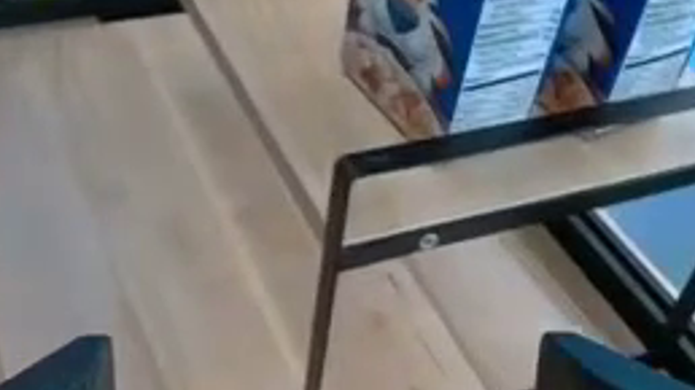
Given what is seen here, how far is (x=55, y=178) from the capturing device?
20.35 inches

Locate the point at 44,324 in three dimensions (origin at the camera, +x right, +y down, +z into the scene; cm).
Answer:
(-15.6, 6.6, 43.4)

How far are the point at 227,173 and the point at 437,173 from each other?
9.37 inches

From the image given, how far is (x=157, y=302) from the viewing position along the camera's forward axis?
0.456m

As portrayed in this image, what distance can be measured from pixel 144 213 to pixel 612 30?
11.22 inches

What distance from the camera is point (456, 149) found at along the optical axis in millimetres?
292

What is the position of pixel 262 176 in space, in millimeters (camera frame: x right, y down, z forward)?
(-54, -12, 542)

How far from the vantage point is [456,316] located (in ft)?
1.566

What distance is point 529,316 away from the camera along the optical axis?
1.590 ft

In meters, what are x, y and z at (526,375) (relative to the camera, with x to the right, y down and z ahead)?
(0.089, 0.092, 0.454)

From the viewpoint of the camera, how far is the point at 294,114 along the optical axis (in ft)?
1.139

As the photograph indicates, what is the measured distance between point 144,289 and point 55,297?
4.7 centimetres

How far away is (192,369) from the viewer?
426 mm

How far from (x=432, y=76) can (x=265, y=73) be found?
8.1 cm

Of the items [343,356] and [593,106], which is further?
[343,356]

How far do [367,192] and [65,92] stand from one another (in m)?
0.338

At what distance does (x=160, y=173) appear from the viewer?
1.745 ft

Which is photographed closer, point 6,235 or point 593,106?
point 593,106

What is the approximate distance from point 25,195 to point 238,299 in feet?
0.485

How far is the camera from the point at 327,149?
1.094 ft
